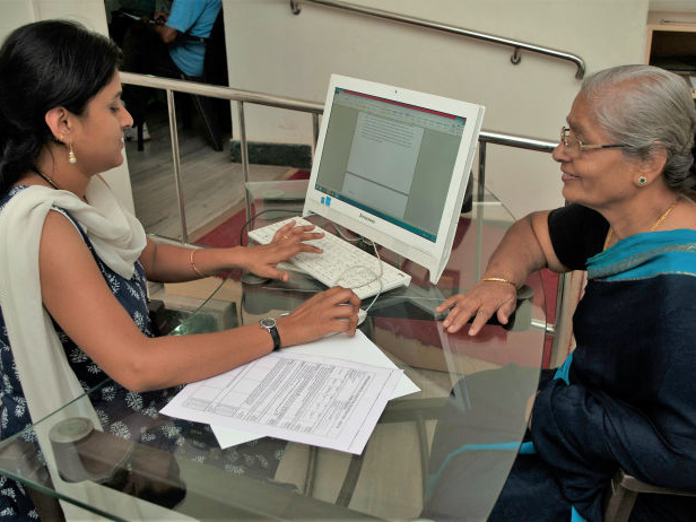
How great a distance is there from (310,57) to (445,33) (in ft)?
2.94

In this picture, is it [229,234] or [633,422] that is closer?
[633,422]

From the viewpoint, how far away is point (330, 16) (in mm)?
3753

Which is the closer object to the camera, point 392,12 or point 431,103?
point 431,103

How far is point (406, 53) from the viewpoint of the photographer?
3.70 m

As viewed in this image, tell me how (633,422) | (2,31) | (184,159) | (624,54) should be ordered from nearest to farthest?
(633,422) < (2,31) < (624,54) < (184,159)

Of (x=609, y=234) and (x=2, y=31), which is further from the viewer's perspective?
(x=2, y=31)

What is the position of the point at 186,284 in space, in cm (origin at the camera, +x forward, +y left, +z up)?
(270, 73, -10)

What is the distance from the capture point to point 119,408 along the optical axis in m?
1.06

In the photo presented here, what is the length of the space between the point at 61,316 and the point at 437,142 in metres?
0.83

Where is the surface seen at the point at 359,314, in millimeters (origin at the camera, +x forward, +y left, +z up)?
(1262, -25, -114)

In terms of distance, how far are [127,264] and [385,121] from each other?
0.67 metres

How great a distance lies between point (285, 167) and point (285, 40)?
86 cm

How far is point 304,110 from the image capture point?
6.80ft

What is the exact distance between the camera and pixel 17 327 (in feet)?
3.59

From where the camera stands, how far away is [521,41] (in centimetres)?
341

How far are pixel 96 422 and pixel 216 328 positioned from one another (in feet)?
1.09

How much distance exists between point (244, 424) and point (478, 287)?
0.66m

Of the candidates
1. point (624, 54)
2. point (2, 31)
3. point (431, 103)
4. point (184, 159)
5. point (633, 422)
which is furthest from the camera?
point (184, 159)

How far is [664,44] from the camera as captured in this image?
10.5 ft

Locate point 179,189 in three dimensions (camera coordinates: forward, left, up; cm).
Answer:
(235, 66, 28)

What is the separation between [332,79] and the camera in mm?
1522

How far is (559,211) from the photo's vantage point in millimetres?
1506
